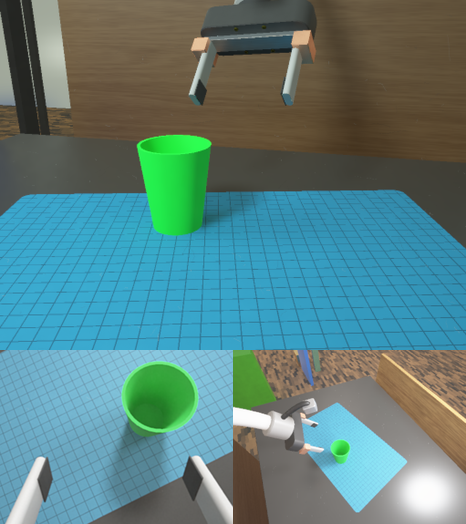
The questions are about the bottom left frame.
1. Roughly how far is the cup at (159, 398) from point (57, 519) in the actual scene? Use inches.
8.5
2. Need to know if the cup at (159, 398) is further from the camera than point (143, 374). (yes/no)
Yes
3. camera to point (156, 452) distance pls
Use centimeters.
26.7
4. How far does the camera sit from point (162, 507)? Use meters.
0.255
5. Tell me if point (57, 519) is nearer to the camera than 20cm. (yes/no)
No
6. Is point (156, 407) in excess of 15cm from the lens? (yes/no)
Yes
